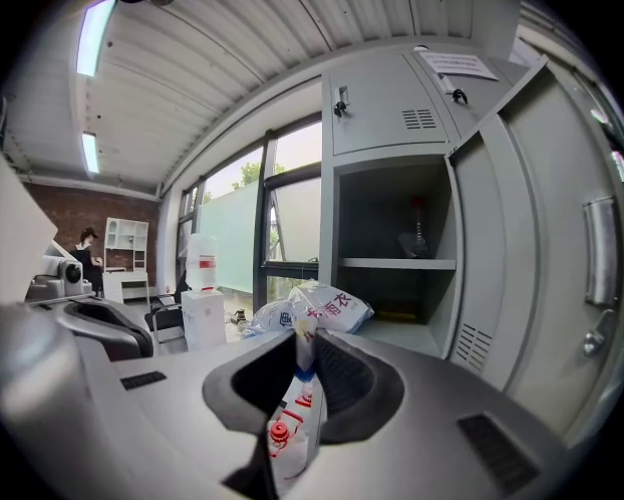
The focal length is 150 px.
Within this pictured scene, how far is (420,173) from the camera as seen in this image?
0.987ft

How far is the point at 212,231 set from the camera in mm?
1899

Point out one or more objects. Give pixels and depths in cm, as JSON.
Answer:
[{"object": "pouch", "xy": [314, 308], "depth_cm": 11.5}]

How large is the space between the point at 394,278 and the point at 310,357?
609mm

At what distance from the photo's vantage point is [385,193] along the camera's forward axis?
1.505ft

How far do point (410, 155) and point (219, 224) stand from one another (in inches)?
83.86

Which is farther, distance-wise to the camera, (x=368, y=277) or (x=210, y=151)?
(x=210, y=151)

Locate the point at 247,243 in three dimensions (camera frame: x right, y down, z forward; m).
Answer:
(-0.687, -0.071, 1.536)

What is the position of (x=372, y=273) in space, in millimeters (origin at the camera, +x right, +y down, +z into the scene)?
(267, 103, 638)

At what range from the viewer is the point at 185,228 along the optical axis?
236.3cm

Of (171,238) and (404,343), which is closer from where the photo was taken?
(404,343)

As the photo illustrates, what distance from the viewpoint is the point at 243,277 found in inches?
61.46

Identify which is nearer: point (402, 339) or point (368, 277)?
point (402, 339)

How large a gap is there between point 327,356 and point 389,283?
2.004 feet

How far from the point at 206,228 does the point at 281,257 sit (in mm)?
1475

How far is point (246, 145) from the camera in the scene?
1633 mm

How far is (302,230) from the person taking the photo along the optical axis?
4.304ft

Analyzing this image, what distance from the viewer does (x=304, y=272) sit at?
44.08 inches
